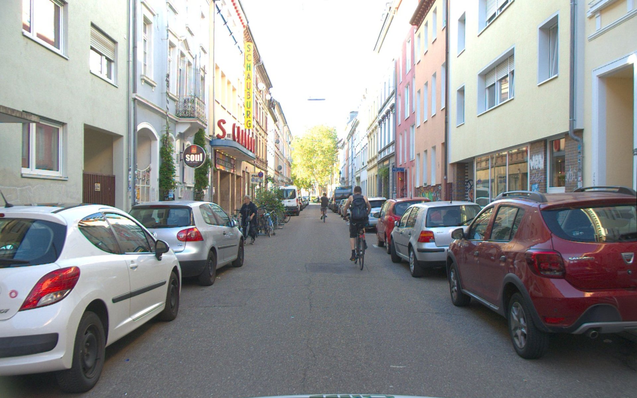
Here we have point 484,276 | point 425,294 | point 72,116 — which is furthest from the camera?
point 72,116

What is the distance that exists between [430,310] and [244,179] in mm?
38582

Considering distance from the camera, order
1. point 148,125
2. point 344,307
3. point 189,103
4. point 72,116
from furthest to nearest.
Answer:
1. point 189,103
2. point 148,125
3. point 72,116
4. point 344,307

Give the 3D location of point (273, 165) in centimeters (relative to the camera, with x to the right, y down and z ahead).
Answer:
(-703, -405, 7448)

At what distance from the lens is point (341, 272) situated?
11203mm

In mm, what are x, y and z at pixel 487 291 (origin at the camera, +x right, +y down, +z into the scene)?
(2007, 1116, 6549)

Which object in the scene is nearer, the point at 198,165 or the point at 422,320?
the point at 422,320

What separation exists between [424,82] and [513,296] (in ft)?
79.3

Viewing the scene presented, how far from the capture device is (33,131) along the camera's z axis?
11.5 meters

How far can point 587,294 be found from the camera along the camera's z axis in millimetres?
4816

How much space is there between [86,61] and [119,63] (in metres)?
2.39

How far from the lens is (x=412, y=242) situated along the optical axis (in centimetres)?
1079

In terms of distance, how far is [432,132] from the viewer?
26.6m

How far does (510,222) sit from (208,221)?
18.7ft

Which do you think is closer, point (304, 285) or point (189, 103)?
point (304, 285)

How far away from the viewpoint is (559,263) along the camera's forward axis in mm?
4783

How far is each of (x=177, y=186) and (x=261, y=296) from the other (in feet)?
42.5

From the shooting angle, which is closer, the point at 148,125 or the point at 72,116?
the point at 72,116

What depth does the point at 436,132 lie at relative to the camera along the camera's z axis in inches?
1010

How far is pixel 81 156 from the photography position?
13556 mm

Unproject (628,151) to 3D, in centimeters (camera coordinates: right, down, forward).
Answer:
(642, -90, 1129)

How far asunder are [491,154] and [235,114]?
2409cm

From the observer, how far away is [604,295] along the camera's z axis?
189 inches
